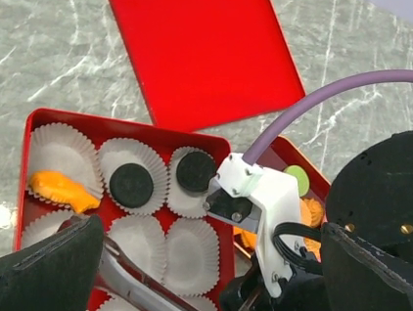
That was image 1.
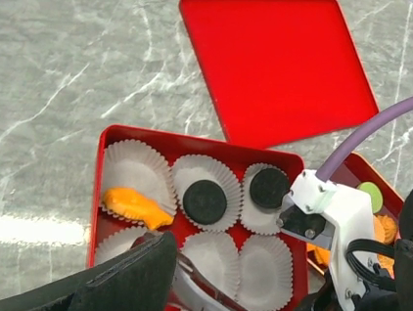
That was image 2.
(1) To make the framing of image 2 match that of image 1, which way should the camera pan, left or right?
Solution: right
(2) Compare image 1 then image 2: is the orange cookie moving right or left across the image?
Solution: right
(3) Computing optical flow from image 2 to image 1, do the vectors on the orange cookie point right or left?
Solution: left
